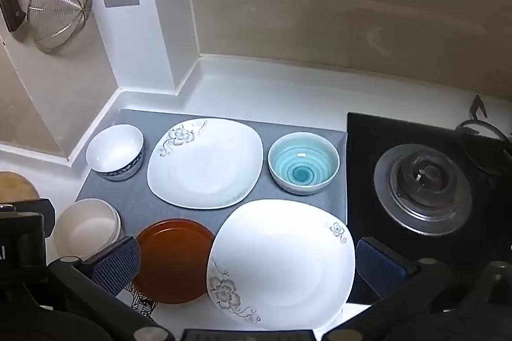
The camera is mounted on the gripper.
### Should a person facing the camera turn left to look at the burner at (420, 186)?
Yes

### To reach the burner from the image centre, should the gripper move away from or towards the image's right edge?
Towards

